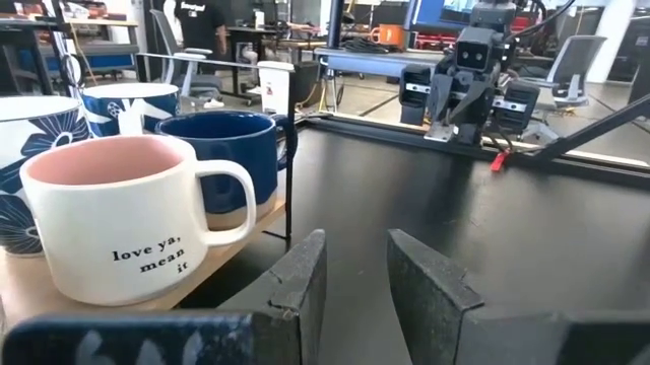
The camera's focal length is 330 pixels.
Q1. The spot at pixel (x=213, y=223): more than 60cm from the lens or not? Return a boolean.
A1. False

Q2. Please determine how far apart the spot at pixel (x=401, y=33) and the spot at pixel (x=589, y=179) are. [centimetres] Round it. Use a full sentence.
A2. The spot at pixel (x=401, y=33) and the spot at pixel (x=589, y=179) sit about 85cm from each other.

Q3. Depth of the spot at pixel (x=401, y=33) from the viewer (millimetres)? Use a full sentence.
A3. The camera is separated from the spot at pixel (x=401, y=33) by 1195mm.

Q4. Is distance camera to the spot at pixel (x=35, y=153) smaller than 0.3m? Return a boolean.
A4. True

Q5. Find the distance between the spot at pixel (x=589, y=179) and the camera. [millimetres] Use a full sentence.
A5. The range from the camera to the spot at pixel (x=589, y=179) is 570mm.

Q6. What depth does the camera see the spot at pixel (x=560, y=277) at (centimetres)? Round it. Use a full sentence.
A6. The estimated depth of the spot at pixel (x=560, y=277) from the camera is 33cm.

